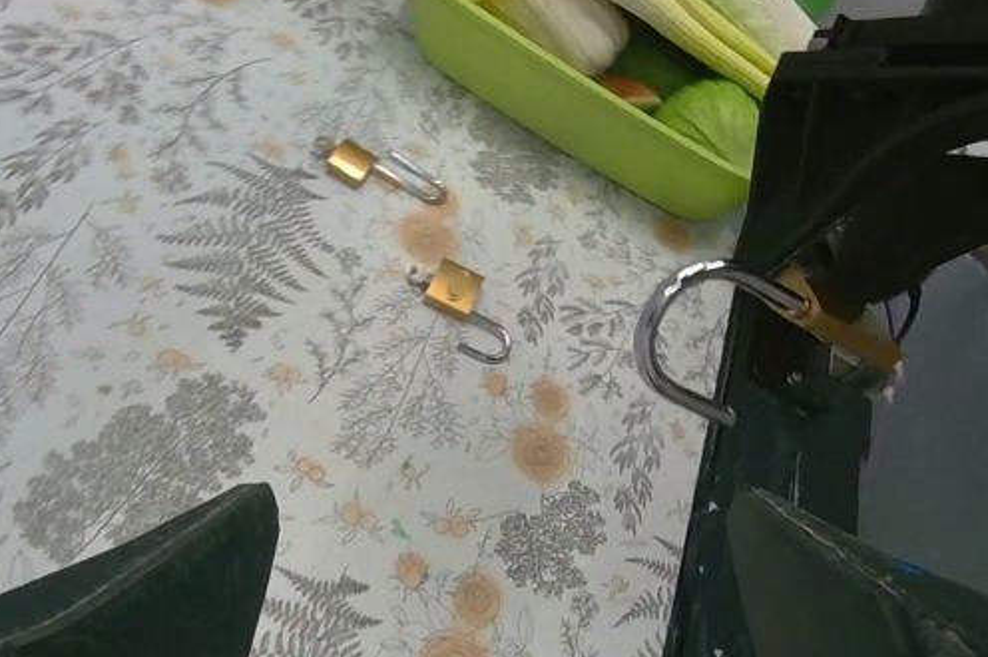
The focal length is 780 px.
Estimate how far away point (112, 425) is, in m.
0.397
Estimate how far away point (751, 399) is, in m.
0.589
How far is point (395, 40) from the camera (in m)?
0.635
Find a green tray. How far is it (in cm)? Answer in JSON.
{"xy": [496, 64], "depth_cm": 59.1}
